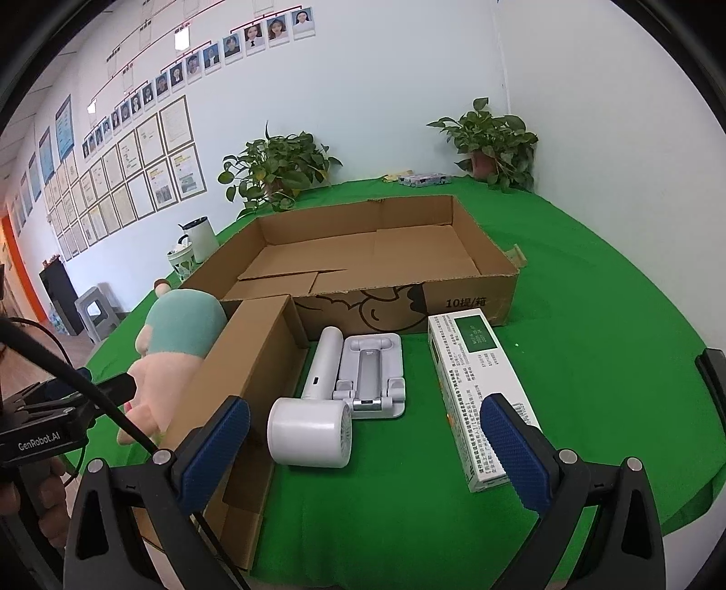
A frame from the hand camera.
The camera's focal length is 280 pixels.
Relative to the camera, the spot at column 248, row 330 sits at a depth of 10.6 in.
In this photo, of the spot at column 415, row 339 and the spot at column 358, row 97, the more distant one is the spot at column 358, row 97.
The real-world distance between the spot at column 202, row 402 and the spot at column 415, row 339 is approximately 9.9 in.
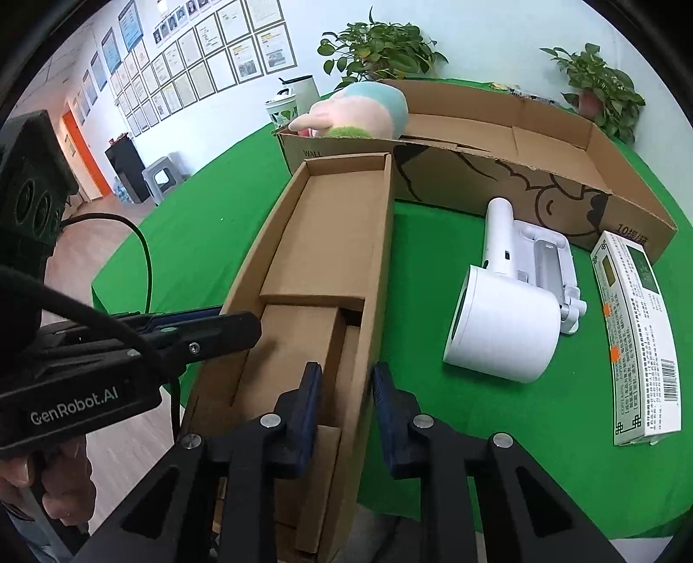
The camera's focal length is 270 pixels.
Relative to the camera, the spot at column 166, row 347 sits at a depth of 3.4 in.
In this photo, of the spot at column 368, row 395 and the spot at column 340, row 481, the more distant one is the spot at column 368, row 395.
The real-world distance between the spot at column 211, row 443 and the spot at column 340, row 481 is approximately 2.2 in.
